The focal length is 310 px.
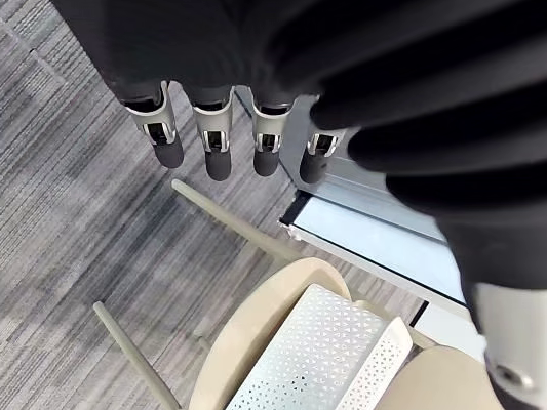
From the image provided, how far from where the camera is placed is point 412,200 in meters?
0.061

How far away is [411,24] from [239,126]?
82.0cm

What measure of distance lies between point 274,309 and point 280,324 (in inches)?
1.65

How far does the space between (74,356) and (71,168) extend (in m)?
0.452

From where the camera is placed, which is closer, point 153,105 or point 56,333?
point 153,105

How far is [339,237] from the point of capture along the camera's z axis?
0.954 m

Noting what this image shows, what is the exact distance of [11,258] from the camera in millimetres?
606

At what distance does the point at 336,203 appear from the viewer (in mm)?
1009

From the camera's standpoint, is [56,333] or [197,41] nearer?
[197,41]

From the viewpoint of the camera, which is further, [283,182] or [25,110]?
[283,182]

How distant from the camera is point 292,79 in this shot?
5.8 cm

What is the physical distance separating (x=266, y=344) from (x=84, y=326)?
504mm

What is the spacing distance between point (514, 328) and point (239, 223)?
557mm

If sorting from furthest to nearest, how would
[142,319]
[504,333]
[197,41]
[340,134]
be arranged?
1. [142,319]
2. [340,134]
3. [504,333]
4. [197,41]

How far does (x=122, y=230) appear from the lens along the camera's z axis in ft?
2.382

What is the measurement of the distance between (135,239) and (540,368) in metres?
0.784

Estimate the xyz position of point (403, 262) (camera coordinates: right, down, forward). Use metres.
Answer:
(0.355, 0.159, 0.834)

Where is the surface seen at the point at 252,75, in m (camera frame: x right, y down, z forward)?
(-0.004, -0.026, 0.063)

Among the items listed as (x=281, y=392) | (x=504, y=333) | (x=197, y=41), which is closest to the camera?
(x=197, y=41)

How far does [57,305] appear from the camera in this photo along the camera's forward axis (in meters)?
0.681

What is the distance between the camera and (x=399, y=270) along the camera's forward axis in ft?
2.729

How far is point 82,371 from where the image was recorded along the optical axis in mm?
758

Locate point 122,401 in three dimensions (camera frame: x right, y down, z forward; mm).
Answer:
(-429, 559, 866)
